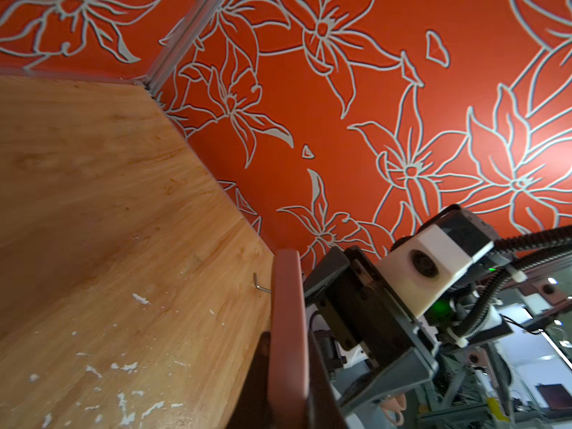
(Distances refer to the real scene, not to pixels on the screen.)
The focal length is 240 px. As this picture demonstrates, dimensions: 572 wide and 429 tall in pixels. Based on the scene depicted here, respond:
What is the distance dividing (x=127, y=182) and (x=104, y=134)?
110mm

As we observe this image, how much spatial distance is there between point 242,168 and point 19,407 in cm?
62.1

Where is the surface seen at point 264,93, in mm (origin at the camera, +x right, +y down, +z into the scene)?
(-62, -318, 662)

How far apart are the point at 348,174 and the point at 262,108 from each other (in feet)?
0.994

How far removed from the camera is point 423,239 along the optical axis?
0.165m

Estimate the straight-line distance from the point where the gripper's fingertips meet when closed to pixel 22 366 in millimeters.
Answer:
350

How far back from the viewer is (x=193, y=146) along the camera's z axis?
772mm

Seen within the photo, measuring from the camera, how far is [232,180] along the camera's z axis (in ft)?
2.580

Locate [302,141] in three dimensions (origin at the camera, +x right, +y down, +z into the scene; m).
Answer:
(0.047, -0.199, 0.687)

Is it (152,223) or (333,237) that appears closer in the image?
(152,223)

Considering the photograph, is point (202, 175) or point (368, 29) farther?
point (202, 175)

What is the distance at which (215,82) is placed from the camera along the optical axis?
2.238 ft

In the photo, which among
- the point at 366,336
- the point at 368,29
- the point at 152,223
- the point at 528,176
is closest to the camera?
the point at 366,336

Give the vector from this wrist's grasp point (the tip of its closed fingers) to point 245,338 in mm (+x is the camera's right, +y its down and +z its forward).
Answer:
(-84, 200, 428)

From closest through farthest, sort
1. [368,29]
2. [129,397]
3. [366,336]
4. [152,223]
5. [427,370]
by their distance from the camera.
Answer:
[427,370] < [366,336] < [129,397] < [152,223] < [368,29]

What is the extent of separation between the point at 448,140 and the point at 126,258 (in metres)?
0.745

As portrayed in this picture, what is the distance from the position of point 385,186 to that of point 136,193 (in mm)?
617

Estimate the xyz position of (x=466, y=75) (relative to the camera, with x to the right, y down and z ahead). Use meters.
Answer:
(0.410, -0.298, 0.547)

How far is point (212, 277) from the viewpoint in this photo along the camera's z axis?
0.528 metres

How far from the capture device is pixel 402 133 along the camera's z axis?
0.622 meters

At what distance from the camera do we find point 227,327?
1.640ft

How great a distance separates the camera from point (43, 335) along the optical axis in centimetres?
28.7

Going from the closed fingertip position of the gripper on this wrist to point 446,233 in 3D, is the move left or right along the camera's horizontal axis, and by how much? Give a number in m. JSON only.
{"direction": "right", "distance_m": 0.105}

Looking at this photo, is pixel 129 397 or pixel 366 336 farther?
pixel 129 397

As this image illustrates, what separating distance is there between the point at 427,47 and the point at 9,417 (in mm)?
866

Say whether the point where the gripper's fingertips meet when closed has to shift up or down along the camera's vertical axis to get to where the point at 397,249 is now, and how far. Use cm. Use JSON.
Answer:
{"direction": "up", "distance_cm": 2.2}

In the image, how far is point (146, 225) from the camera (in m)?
0.462
